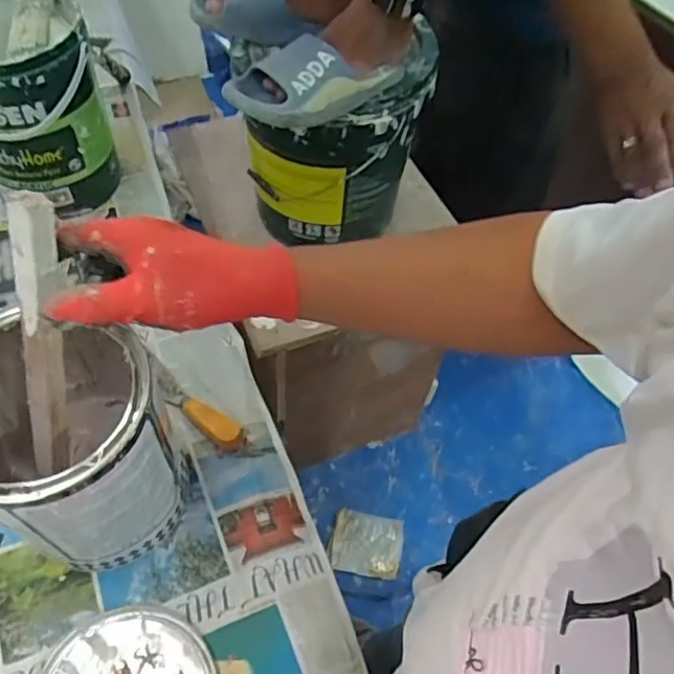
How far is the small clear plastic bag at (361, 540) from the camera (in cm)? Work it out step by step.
Edges: (330, 538), (402, 552)
Real size ≈ 17.8 cm
Size in the image = √((402 - 330)² + (552 - 538)²) = 73 px
Focal length ≈ 590 px
Depth = focal length · real size / size in the image = 590 · 17.8 / 73 = 143.9 cm
